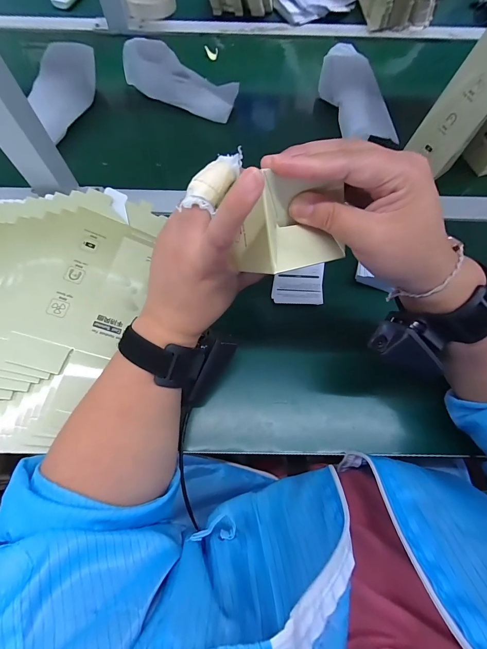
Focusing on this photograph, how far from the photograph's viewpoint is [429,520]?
0.643 feet

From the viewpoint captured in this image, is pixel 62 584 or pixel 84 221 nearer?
pixel 62 584

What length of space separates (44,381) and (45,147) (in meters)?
0.269

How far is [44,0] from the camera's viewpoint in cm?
59.8

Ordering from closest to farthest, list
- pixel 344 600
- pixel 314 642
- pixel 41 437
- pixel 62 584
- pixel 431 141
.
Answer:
pixel 314 642 → pixel 344 600 → pixel 62 584 → pixel 41 437 → pixel 431 141

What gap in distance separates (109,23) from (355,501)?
33.87 inches

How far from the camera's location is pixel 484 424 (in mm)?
252

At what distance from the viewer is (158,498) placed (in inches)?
9.70

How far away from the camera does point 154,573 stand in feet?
0.666

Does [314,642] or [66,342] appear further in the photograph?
[66,342]

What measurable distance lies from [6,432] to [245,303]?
0.266 m

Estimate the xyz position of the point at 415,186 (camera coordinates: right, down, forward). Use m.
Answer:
(0.096, -0.077, 0.169)

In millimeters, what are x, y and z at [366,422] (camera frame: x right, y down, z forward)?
(128, 102, 315)

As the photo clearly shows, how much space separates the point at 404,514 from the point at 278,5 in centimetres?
87.3

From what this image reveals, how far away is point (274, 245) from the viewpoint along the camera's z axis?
0.191 meters

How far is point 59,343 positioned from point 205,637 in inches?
10.51

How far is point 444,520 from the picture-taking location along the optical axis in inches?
7.60

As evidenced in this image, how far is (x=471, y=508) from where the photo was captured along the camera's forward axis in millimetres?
202

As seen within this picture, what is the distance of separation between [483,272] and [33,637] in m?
0.355

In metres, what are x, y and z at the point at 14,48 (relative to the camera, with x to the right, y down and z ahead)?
(-0.403, -0.486, 0.532)

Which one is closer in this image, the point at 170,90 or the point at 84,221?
the point at 84,221

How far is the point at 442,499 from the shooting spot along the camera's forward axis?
212 millimetres

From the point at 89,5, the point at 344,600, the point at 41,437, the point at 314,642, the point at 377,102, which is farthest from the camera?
the point at 89,5
